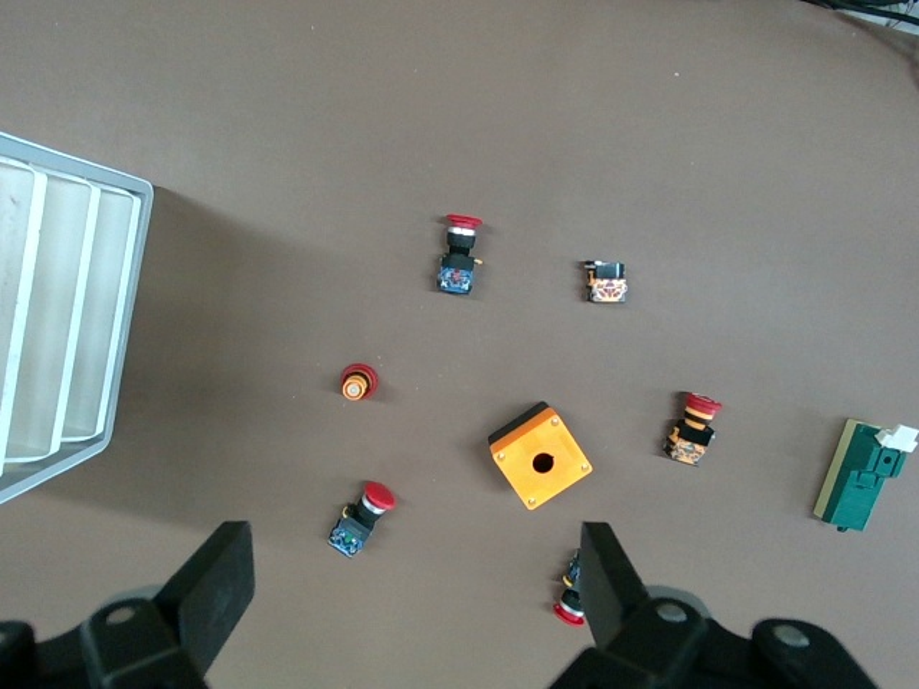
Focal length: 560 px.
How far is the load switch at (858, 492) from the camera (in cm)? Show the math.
True size ≈ 12.6 cm
Opposite edges: (844, 530), (882, 428)
Size in pixels = √((882 − 844)² + (530 − 428)²) = 109 px
Distance = focal length × true size ÷ size in pixels = 560 × 12.6 ÷ 109 = 64.7 cm
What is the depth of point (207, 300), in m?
0.583
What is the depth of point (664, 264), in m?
0.604
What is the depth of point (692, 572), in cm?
65.6
